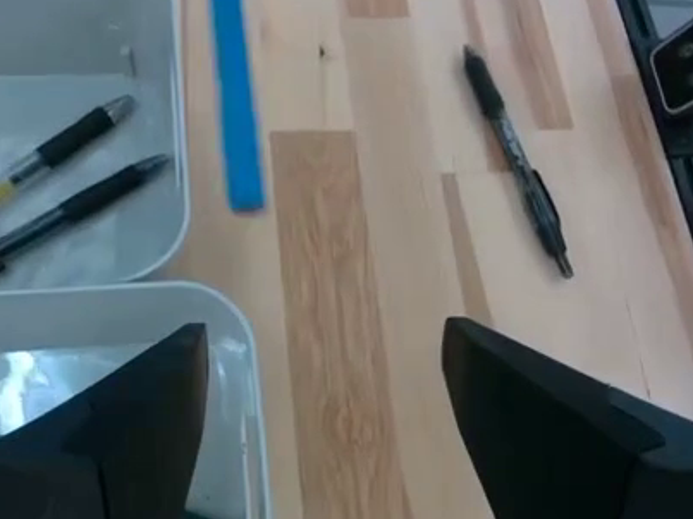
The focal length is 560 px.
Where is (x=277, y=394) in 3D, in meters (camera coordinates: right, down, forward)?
(-0.032, 0.061, 0.253)

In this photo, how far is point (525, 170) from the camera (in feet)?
1.025

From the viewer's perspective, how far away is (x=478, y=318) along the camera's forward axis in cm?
28.9

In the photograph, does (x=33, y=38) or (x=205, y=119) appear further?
(x=205, y=119)

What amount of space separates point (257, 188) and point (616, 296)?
0.197 m

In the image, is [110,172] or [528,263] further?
[528,263]

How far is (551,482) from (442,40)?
0.996 ft

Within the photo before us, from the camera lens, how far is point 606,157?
338mm

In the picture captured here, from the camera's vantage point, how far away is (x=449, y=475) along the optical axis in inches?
10.35

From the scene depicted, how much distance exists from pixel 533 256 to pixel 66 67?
0.851 feet

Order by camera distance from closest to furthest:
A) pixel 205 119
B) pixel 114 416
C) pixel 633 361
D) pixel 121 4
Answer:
1. pixel 114 416
2. pixel 121 4
3. pixel 205 119
4. pixel 633 361

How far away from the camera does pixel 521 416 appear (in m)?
0.083

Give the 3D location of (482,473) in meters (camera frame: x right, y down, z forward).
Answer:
(0.022, 0.035, 0.096)

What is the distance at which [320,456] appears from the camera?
0.250m

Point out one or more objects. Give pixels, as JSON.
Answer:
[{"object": "pencil tray", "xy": [231, 361]}]

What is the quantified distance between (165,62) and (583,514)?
25.2 centimetres

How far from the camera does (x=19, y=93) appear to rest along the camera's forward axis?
0.839 ft

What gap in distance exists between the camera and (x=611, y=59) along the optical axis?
361 mm
